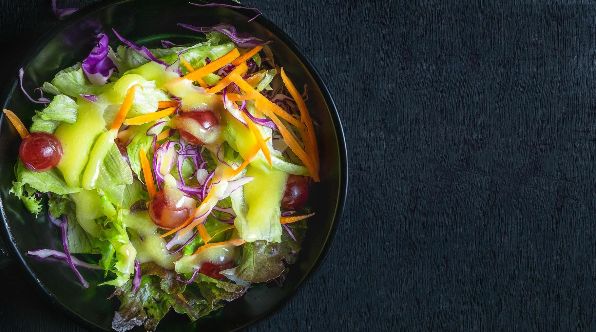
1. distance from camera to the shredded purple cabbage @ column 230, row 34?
approximately 298 millimetres
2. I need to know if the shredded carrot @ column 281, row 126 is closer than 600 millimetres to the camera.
yes
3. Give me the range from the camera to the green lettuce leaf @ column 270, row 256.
approximately 307 millimetres
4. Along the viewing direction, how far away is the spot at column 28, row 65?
approximately 279 millimetres
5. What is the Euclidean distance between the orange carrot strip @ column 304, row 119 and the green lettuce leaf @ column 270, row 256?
approximately 75 millimetres
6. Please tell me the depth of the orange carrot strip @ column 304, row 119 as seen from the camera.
approximately 300 millimetres
